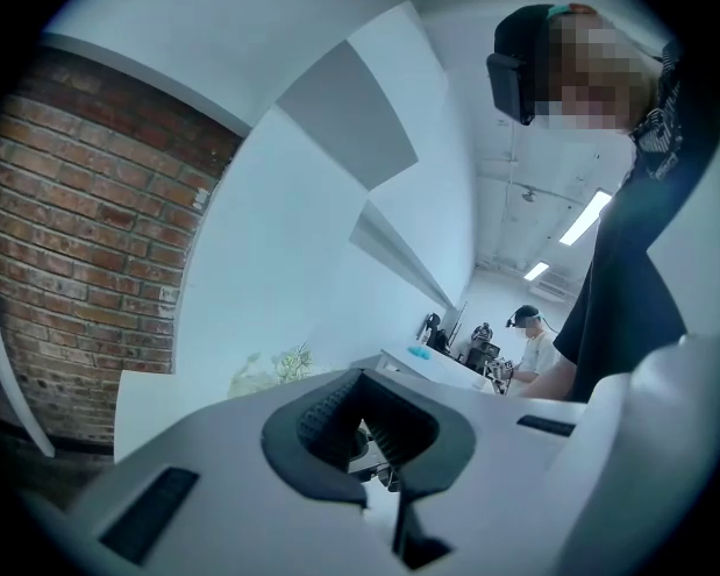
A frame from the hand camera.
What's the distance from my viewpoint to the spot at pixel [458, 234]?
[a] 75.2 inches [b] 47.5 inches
a
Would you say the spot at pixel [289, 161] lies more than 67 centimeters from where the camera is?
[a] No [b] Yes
a
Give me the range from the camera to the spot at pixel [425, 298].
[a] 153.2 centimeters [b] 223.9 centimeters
b
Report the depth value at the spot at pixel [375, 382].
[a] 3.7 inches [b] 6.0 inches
a
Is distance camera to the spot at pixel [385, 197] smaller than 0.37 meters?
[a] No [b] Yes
a
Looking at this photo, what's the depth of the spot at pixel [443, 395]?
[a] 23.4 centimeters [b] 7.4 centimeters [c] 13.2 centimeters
b
